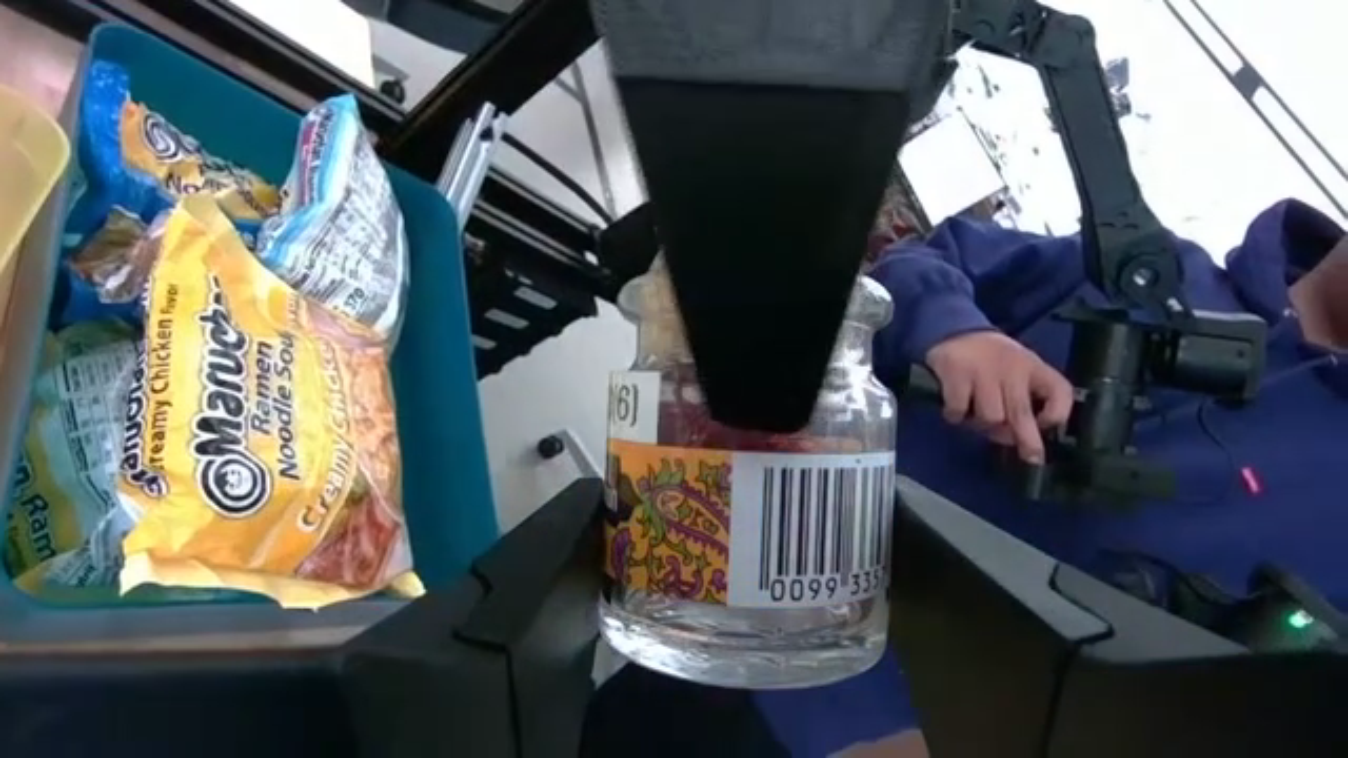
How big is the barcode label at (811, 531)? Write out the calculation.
True size ≈ 1.8 cm
Opposite edges: (811, 455), (811, 605)
Apparent size = 605 - 455 = 150 px
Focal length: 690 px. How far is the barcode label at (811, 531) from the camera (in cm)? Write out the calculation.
Depth = focal length × true size / apparent size = 690 × 1.8 / 150 = 8.3 cm
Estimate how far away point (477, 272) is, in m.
0.574
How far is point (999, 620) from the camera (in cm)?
6.8
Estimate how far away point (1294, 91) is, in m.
2.732
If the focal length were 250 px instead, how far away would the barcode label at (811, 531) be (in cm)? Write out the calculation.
Depth = focal length × true size / apparent size = 250 × 1.8 / 150 = 3.0 cm
